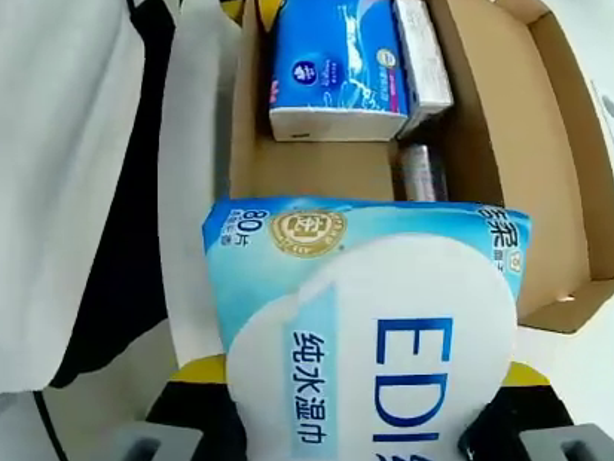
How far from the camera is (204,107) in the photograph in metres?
0.26

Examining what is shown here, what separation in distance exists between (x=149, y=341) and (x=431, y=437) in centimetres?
109.6

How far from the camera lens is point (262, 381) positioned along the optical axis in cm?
7.0

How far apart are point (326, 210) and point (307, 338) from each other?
1.23 inches

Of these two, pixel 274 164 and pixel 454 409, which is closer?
pixel 454 409

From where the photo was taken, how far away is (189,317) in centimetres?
23.5

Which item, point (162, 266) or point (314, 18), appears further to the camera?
point (162, 266)

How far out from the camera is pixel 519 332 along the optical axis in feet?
0.78

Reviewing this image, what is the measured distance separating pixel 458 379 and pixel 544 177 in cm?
21.0

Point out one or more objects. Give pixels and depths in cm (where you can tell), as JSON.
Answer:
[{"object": "blue tissue pack", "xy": [336, 79], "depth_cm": 19.8}, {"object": "white pack", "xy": [422, 64], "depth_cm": 19.7}, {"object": "black panel", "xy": [130, 213]}, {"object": "open cardboard shoe box", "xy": [547, 139], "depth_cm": 20.0}]

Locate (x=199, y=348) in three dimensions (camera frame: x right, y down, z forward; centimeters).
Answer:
(-8.9, 9.5, 23.2)

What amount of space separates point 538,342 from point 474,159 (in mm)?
207

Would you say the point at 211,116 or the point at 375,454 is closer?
the point at 375,454

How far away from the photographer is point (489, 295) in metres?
0.06

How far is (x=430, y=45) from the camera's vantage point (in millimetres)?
200

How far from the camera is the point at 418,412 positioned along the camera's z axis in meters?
0.06

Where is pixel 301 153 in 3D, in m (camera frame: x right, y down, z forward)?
(-0.006, -0.062, 0.252)

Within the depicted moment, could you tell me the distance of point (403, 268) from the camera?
0.06m
